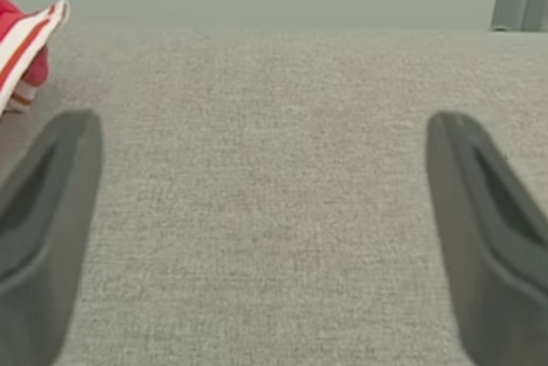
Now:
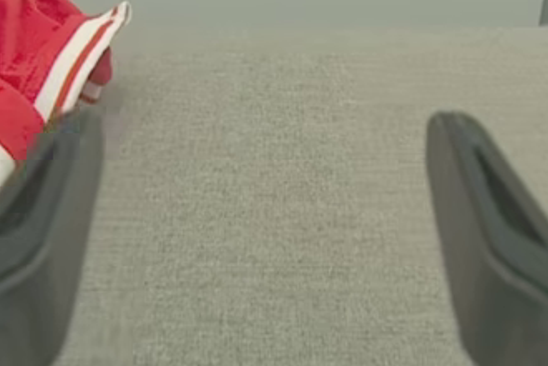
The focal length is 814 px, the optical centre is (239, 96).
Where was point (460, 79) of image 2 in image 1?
[403, 84]
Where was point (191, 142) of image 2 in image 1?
[128, 146]
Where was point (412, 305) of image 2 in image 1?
[344, 320]
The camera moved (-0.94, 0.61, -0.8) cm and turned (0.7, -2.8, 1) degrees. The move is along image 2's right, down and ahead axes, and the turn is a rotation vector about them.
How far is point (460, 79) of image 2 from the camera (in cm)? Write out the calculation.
Same point in image 1: (403, 84)
Lens distortion: small
With the camera's turn undone = (403, 84) rotated by (-0.7, 2.8, -1) degrees = (445, 91)
Disparity in x = 445 - 460 = -15 px
Pixels from centre = 445 - 239 = 206 px
Depth = (focal length * move right - pixels from centre * move ahead) / disparity = (814 * (-0.94) - 206 * (-0.8)) / (-15) = (-765.16 - (-164.8)) / (-15) = -600.36 / (-15) = 40.0 cm
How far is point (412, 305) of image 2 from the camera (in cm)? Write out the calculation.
Same point in image 1: (344, 320)
Lens distortion: small
With the camera's turn undone = (344, 320) rotated by (-0.7, 2.8, -1) degrees = (389, 330)
Disparity in y = 330 - 305 = 25 px
Pixels from centre = 330 - 96 = 234 px
Depth = (focal length * move down - pixels from centre * move ahead) / disparity = (814 * 0.61 - 234 * (-0.8)) / 25 = (496.54 - (-187.2)) / 25 = 683.74 / 25 = 27.3 cm
